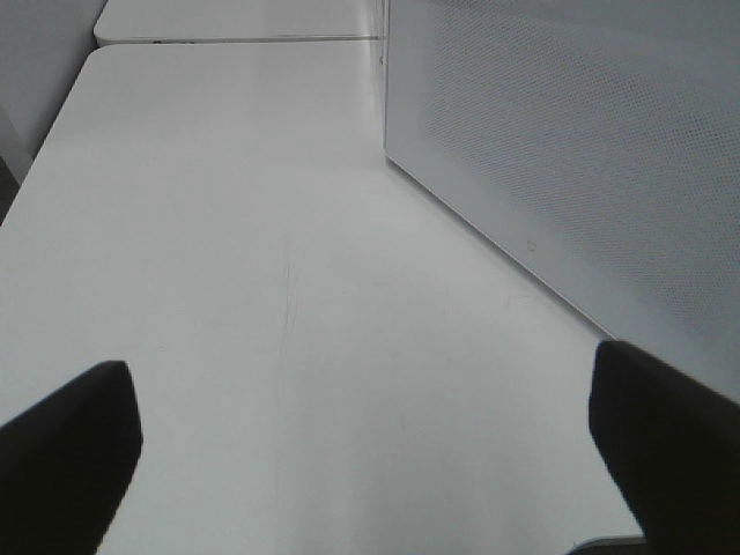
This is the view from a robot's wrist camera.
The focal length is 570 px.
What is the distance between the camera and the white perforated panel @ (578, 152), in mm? 360
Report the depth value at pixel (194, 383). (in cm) 41
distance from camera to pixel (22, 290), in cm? 46
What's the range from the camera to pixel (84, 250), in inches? 19
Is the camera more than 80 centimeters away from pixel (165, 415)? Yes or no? no
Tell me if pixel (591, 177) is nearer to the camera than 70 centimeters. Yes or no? yes
